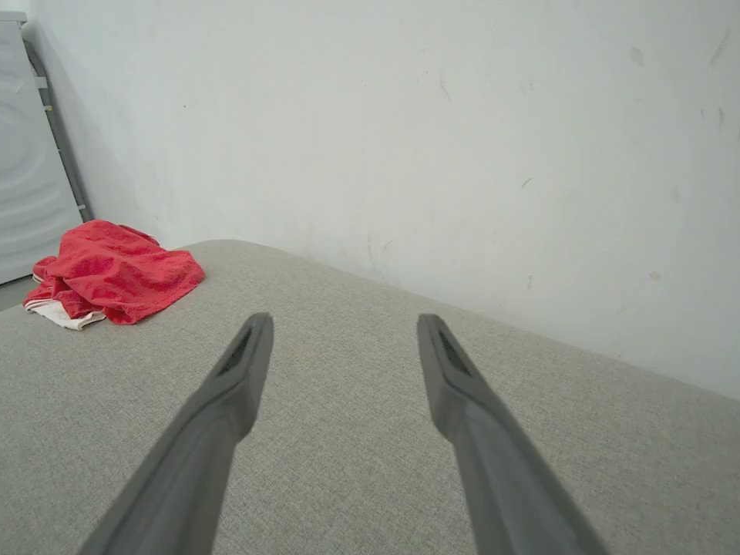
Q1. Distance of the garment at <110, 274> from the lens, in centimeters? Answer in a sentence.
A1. Relative to the camera, the garment at <110, 274> sits at a depth of 39.7 cm.

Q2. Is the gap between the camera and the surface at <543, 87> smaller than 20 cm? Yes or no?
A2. no

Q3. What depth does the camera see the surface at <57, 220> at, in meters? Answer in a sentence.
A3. From where the picture was taken, the surface at <57, 220> is about 1.348 m away.

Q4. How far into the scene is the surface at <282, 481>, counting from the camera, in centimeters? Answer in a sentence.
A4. Relative to the camera, the surface at <282, 481> sits at a depth of 22.1 cm.

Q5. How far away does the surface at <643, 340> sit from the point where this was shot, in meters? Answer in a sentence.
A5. The surface at <643, 340> sits 0.453 m from the camera.

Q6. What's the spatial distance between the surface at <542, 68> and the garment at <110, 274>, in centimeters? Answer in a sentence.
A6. In the real scene, the surface at <542, 68> and the garment at <110, 274> are separated by 51.3 cm, point to point.

